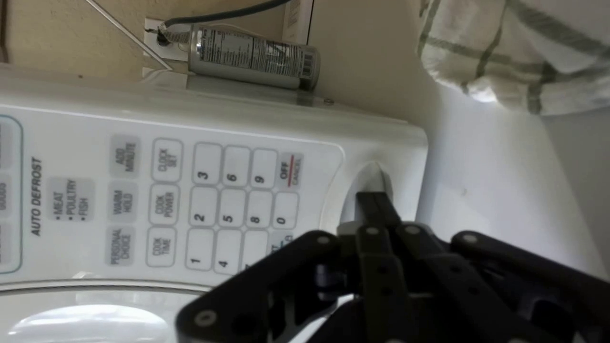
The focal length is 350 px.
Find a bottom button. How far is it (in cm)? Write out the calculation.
Location: (162, 235)
Opposite edges: (160, 266), (162, 227)
Size in the image = √((162 − 160)² + (266 − 227)²) = 39 px
True size ≈ 1.8 cm
Depth = focal length × true size / size in the image = 350 × 1.8 / 39 = 16.2 cm
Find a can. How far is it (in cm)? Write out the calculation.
Location: (234, 55)
Opposite edges: (250, 82), (257, 36)
Size in the image = √((257 − 250)² + (82 − 36)²) = 47 px
True size ≈ 5.7 cm
Depth = focal length × true size / size in the image = 350 × 5.7 / 47 = 42.4 cm
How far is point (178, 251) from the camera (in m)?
0.155
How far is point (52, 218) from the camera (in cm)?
13.9
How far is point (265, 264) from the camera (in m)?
0.104
